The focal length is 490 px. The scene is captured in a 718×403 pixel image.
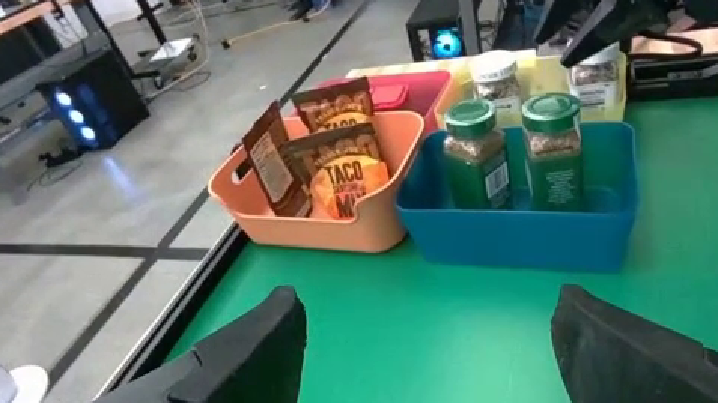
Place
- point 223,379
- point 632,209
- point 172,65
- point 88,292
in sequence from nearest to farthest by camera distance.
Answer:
1. point 223,379
2. point 632,209
3. point 88,292
4. point 172,65

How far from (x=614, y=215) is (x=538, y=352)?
114 millimetres

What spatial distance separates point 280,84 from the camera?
11.684 ft

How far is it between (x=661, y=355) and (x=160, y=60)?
473.6cm

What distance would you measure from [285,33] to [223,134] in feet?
5.836

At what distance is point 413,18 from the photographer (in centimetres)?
232.0

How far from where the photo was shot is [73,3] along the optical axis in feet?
11.515

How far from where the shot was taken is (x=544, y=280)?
0.399 m

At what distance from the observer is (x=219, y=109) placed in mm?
3511

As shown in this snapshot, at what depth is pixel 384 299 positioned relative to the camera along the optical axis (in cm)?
43.3

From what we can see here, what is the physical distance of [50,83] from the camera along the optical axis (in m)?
3.271

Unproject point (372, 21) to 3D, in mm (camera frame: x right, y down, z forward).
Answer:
(117, -1487, 4121)

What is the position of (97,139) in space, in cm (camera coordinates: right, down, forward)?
(-182.6, -43.1, 350.4)

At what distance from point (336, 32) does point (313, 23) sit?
0.522m

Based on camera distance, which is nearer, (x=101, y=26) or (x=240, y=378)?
(x=240, y=378)

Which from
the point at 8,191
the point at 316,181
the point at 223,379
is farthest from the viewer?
the point at 8,191

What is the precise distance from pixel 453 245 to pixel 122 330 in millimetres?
1839

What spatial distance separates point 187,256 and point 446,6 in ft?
5.426

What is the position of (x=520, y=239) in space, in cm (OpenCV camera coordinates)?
(13.1, 3.2, 39.0)

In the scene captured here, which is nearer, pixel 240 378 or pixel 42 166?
pixel 240 378

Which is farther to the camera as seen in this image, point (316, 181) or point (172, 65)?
point (172, 65)

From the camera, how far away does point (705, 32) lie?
654mm

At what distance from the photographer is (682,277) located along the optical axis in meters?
0.364
